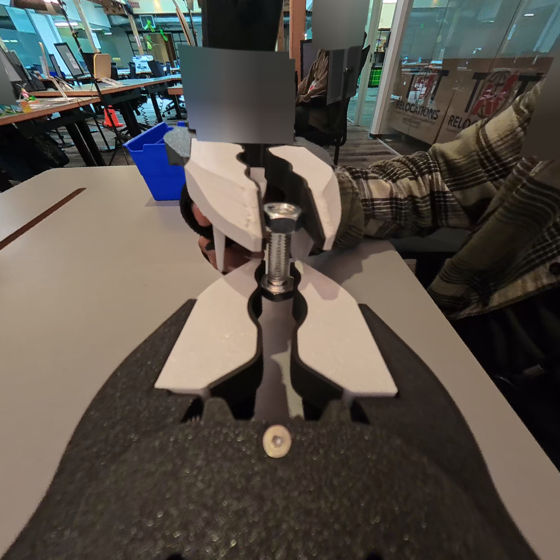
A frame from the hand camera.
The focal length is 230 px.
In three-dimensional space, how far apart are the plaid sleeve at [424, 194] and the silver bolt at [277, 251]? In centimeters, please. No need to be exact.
30 cm
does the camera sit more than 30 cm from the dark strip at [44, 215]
yes
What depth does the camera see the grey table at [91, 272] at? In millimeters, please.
311 mm
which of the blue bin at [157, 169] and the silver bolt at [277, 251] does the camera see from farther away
the blue bin
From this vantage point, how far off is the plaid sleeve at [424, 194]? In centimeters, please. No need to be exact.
31 cm
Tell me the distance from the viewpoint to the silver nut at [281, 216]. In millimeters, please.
89 mm
